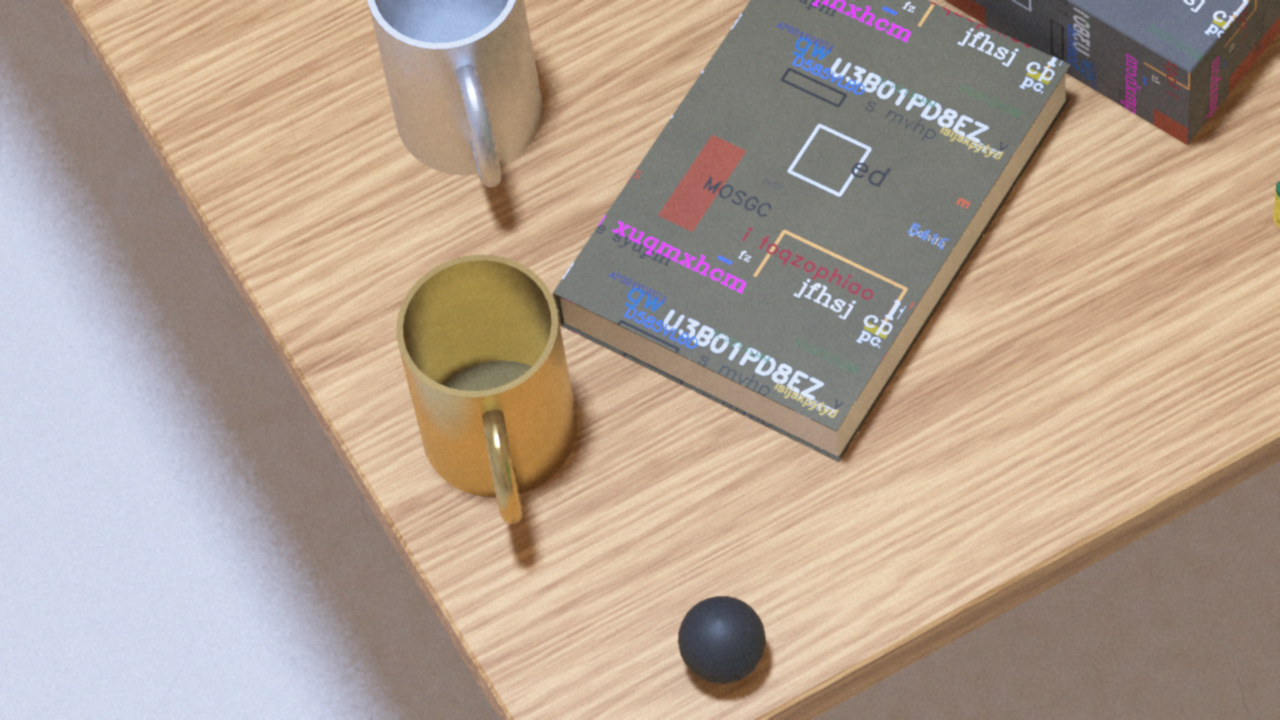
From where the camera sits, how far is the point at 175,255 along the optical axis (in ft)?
10.152

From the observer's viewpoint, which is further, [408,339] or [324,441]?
[324,441]

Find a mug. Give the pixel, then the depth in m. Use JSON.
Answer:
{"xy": [461, 82], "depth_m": 2.262}

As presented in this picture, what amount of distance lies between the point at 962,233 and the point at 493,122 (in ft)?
0.754

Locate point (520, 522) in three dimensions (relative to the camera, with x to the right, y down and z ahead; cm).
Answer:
(-5.5, 7.5, 226.1)

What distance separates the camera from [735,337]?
7.424 ft

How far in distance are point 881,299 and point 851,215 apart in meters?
0.048

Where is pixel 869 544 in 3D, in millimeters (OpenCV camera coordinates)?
(105, 85, 2242)

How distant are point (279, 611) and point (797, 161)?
2.512 feet

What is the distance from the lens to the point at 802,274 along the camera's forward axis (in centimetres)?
227.6

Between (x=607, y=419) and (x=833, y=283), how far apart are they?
0.405ft

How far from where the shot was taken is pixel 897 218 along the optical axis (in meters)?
2.287

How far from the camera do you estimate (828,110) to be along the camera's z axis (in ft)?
7.604

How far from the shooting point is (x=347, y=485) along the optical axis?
3.006 m

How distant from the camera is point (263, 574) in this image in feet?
9.781

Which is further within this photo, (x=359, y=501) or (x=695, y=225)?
(x=359, y=501)

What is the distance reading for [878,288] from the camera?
7.446 ft
